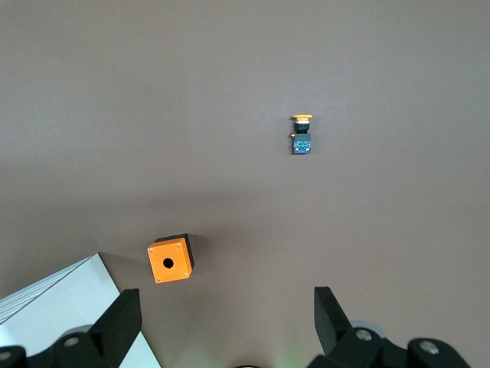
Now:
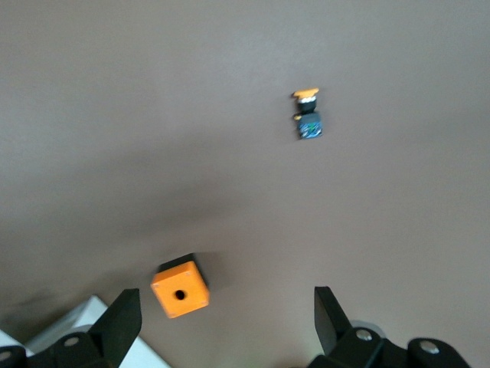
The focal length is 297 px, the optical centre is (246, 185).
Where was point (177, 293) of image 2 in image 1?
[166, 260]
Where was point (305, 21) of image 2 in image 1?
[310, 63]
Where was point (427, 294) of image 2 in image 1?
[388, 319]
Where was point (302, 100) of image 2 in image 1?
[298, 121]
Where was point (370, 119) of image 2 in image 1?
[353, 149]
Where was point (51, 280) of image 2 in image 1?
[67, 231]
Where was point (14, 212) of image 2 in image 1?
[55, 169]
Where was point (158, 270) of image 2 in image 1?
[155, 240]
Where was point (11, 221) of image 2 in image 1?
[50, 175]
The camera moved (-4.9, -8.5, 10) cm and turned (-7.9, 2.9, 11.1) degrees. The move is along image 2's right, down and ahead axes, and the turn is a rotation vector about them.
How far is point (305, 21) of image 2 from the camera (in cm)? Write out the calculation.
Same point in image 1: (310, 63)
Lens distortion: small
With the camera's turn undone = (310, 63) rotated by (7.9, -2.9, -11.1) degrees = (268, 4)
Shift in x = 268 - 305 = -37 px
Pixels from centre = 268 - 246 = 22 px
Depth = (focal length × move right - pixels from centre × move ahead) / shift = (297 × (-4.9) - 22 × 10) / (-37) = (-1455.3 - 220) / (-37) = -1675.3 / (-37) = 45.3 cm
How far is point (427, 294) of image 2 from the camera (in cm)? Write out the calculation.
Same point in image 1: (388, 319)
Lens distortion: small
With the camera's turn undone = (388, 319) rotated by (7.9, -2.9, -11.1) degrees = (382, 244)
Shift in y = 244 - 294 = -50 px
Pixels from centre = 244 - 185 = 59 px
Depth = (focal length × move down - pixels from centre × move ahead) / shift = (297 × (-8.5) - 59 × 10) / (-50) = (-2524.5 - 590) / (-50) = -3114.5 / (-50) = 62.3 cm
